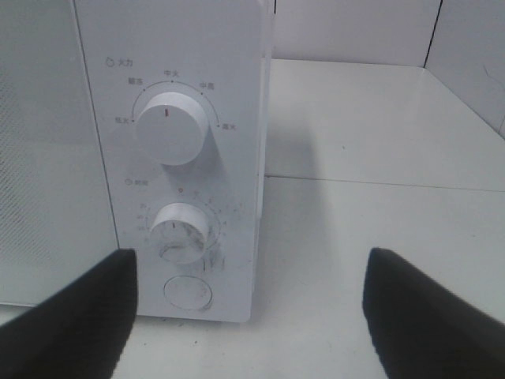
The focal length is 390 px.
Trimming the image from the bottom edge upward, which of the round white dial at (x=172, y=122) or the round button at (x=186, y=292) stays visible longer?
=> the round white dial
What sign is the round white dial's horizontal offset from centre if rightward counts as positive, negative or positive?
=> negative
Does hugging the left side of the frame give less or more clearance from the round white dial than hugging the right side?
=> less
